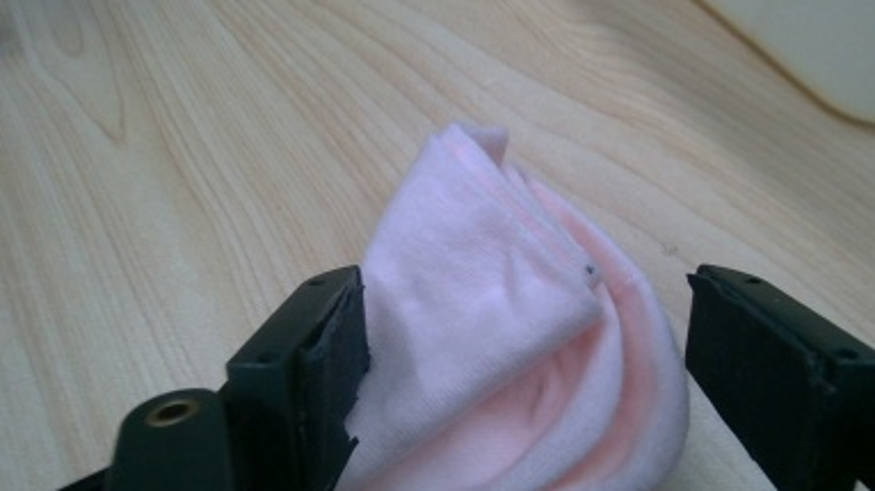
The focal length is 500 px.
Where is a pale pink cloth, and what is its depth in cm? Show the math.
Pixel: (519, 414)
Opposite edges: (368, 320), (684, 396)
Span in pixels = sqrt((684 - 368)^2 + (396 - 320)^2) = 325 px
True span ≈ 5.5 cm
Distance = focal length * true span / span in pixels = 500 * 5.5 / 325 = 8.5 cm
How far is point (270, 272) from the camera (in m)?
0.14
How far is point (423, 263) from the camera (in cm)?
8.8
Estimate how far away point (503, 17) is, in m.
0.18
